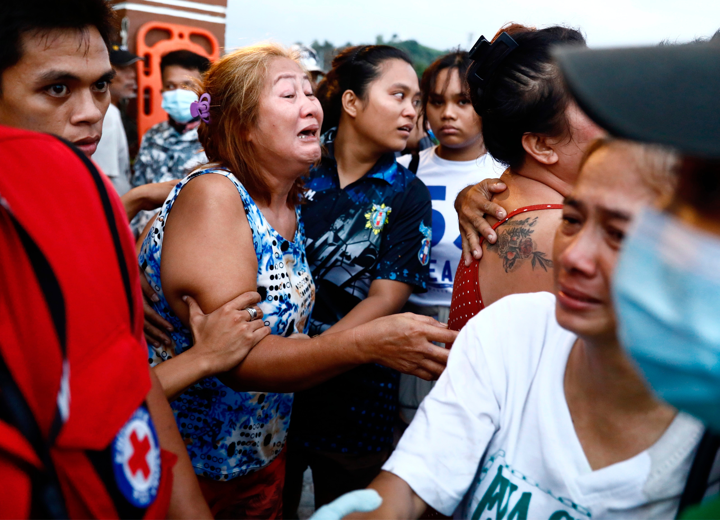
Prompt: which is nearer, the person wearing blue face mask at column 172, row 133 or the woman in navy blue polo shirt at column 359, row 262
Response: woman in navy blue polo shirt

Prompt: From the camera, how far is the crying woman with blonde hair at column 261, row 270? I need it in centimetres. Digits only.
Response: 160.0

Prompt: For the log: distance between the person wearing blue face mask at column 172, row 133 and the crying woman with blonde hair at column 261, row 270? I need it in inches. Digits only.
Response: 64.5

